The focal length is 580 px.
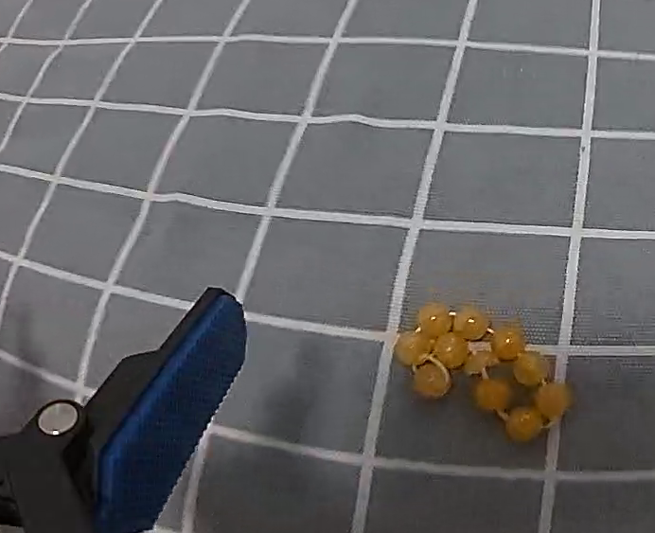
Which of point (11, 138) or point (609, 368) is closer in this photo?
point (609, 368)

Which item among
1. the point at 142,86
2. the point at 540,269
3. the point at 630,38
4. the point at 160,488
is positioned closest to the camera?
the point at 160,488

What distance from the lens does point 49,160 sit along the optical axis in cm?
23.0

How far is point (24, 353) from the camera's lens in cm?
19.9

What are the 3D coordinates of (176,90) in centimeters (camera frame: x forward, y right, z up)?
(22.7, -6.4, 6.8)

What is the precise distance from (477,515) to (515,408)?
0.107 ft

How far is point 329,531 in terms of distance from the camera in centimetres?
15.5

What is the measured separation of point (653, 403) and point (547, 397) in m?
0.03

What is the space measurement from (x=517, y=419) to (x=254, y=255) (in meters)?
0.10

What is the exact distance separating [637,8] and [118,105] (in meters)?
0.22

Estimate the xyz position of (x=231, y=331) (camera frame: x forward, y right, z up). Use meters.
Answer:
(0.119, -0.020, -0.014)

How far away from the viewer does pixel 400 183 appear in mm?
188

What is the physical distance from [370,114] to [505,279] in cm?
7.7

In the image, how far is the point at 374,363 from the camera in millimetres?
169

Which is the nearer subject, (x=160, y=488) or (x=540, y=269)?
(x=160, y=488)

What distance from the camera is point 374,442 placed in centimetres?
16.1

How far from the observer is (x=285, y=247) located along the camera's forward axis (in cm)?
18.9

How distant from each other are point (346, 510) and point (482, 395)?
0.05 m

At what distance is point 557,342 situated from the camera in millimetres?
157

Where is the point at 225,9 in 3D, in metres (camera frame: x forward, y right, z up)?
(0.240, -0.050, 0.109)

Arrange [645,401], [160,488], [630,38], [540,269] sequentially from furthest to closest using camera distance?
[630,38]
[540,269]
[645,401]
[160,488]

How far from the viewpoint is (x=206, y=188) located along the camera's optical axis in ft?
0.67
